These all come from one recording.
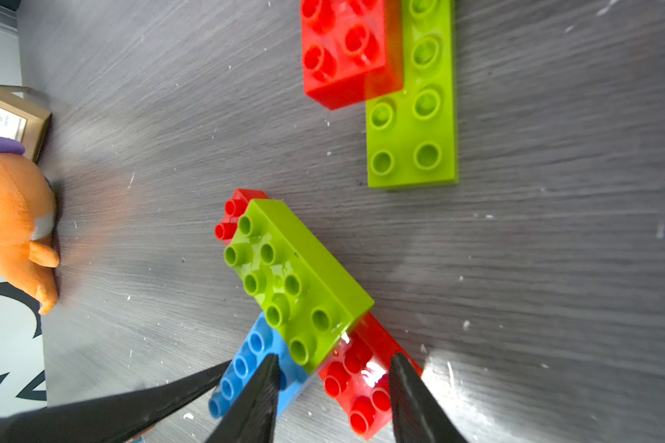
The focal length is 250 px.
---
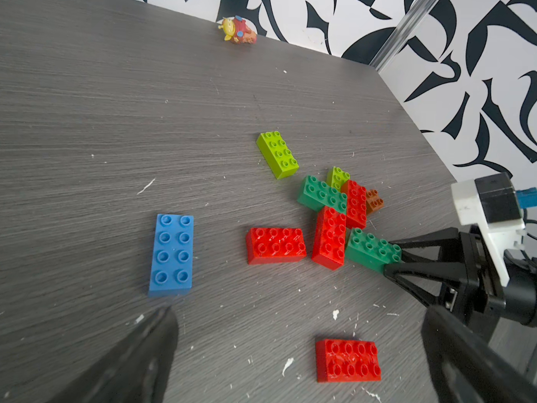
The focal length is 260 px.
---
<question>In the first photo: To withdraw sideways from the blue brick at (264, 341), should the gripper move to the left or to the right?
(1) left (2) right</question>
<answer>2</answer>
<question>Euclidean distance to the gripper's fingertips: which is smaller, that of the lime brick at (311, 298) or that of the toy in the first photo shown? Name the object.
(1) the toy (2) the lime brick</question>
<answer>2</answer>
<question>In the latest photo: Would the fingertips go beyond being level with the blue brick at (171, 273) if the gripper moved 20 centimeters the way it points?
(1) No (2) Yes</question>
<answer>2</answer>
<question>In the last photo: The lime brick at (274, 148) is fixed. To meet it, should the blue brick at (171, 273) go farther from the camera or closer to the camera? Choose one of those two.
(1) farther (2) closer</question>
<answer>1</answer>
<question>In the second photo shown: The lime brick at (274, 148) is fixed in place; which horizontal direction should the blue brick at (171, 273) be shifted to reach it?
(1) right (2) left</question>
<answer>1</answer>
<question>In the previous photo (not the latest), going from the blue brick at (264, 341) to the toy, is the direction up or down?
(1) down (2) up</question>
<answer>2</answer>
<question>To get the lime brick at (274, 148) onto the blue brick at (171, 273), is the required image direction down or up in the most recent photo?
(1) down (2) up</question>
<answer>1</answer>
